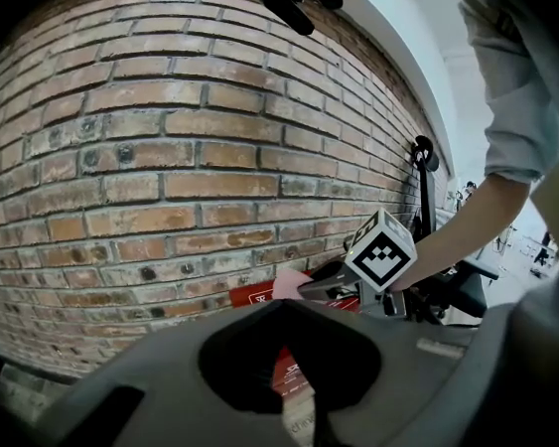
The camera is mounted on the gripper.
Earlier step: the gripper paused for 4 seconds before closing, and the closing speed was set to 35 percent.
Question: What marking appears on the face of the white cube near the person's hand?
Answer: The face bears a black square containing a blocky white pattern.

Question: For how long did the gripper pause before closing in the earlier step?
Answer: 4 seconds

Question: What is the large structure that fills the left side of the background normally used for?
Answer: It is a wall, which is normally used to enclose or divide a space.

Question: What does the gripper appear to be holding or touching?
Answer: A red item with white printing

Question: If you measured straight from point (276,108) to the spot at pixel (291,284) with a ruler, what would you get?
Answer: The distance of point (276,108) from the spot at pixel (291,284) is about 37.0cm.

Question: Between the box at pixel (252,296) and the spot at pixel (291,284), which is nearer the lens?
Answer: Between the spot at pixel (291,284) and the box at pixel (252,296), the lens is nearest to the spot at pixel (291,284).

